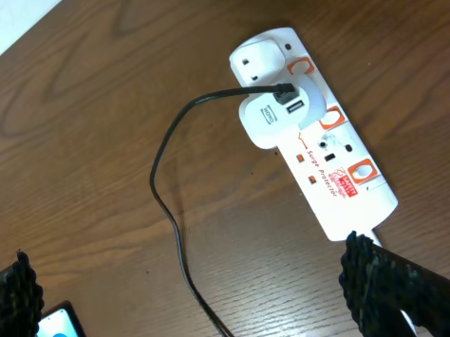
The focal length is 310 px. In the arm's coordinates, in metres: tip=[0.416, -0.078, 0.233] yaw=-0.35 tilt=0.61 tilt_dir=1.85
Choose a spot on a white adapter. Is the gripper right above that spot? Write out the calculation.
White adapter: pixel (297, 122)
Where the gripper would land: (269, 209)
Offset right in the picture ≈ 0.031 m
Offset up in the picture ≈ 0.079 m
Picture right, in the arm's axes = (cos(yaw), sin(yaw)) = (cos(-0.35), sin(-0.35)) = (0.939, -0.343)
Picture up, in the arm's axes = (-sin(yaw), cos(yaw)) = (0.343, 0.939)
Move = offset right · picture right + offset up · picture up = 0.031 · (0.939, -0.343) + 0.079 · (0.343, 0.939) = (0.056, 0.064) m
New position = tip + move = (0.416, -0.078) + (0.056, 0.064) = (0.472, -0.014) m
Distance to move = √(0.056² + 0.064²) = 0.085 m
Lined up (within 0.02 m)? 0.085 ≥ 0.02, so no
